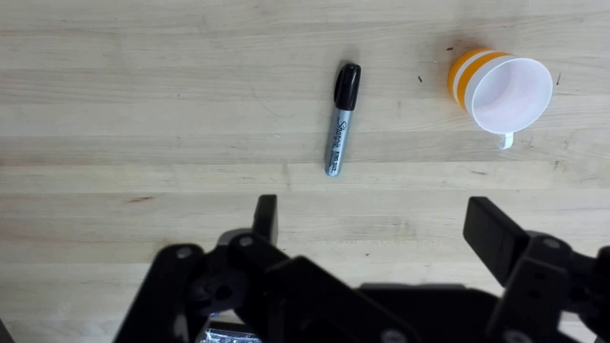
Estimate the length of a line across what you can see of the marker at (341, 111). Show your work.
Actual size ≈ 14.0 cm
Edge pixels: (330, 175), (351, 63)
Apparent size = √((351 − 330)² + (175 − 63)²) = 114 px
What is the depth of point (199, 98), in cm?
41.9
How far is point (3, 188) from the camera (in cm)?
48.4
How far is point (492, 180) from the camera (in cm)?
46.3
